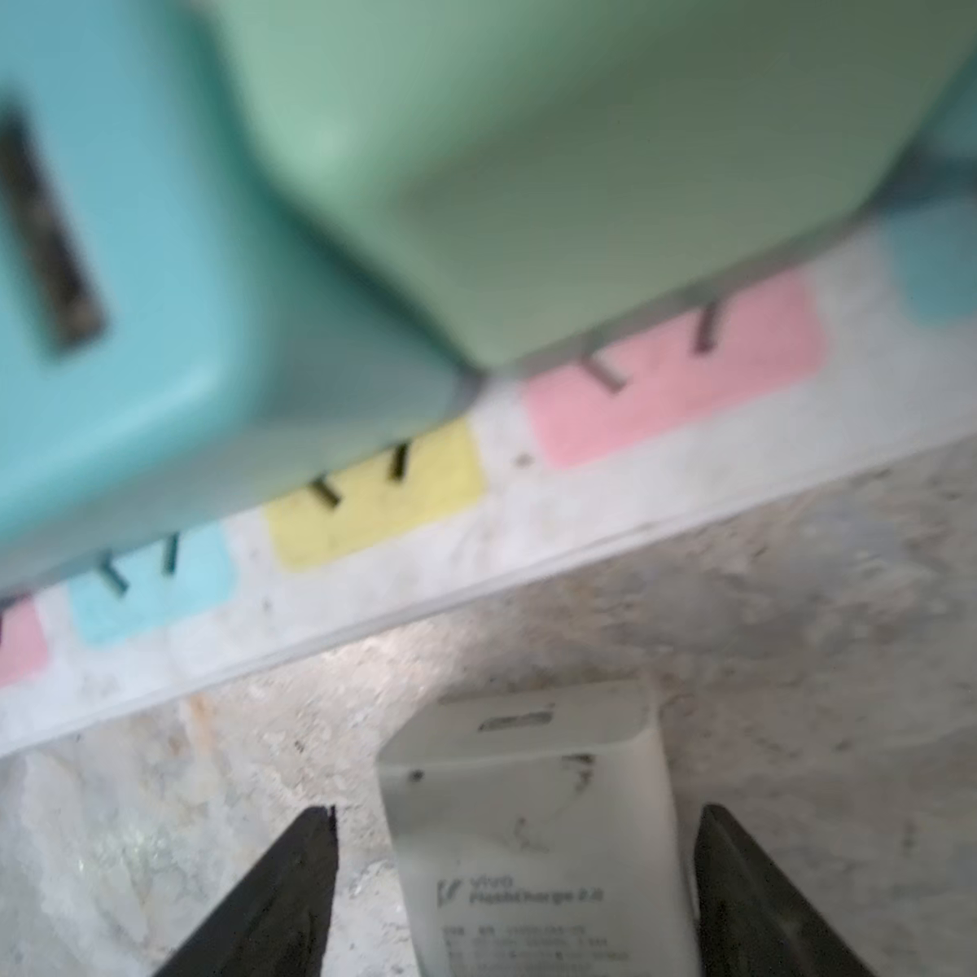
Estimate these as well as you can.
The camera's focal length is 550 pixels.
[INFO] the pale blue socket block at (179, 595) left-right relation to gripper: left
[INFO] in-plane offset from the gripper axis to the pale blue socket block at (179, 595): left by 0.051 metres; up by 0.040 metres
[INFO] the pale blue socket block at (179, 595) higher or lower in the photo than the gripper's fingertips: higher
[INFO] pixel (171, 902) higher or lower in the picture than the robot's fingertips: lower
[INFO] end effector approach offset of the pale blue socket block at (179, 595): 0.008 metres
